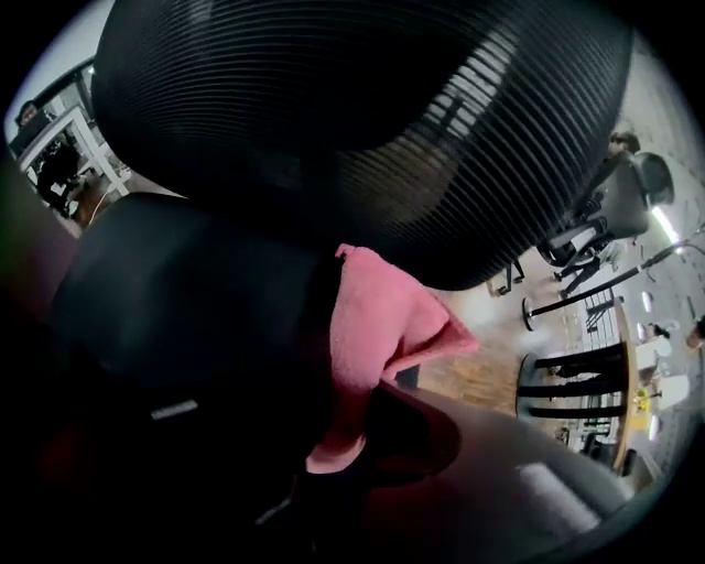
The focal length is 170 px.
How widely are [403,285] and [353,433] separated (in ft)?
0.31

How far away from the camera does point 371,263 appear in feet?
0.34

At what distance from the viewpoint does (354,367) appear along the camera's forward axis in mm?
87

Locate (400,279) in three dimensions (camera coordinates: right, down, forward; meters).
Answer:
(0.030, 0.000, 0.103)

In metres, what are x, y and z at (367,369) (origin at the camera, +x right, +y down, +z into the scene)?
(0.008, 0.050, 0.087)

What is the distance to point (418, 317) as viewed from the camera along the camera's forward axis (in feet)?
0.33

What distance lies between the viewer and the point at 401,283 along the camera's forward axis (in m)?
0.10

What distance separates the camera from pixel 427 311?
0.10 m

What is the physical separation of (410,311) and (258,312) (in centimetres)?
10.9

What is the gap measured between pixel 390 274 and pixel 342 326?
0.143ft

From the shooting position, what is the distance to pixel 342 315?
0.319ft

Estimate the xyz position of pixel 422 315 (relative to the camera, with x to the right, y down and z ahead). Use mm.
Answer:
(44, 23, 101)

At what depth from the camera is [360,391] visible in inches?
3.25

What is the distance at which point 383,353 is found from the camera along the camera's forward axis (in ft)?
0.30

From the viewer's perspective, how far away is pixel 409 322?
0.10 meters
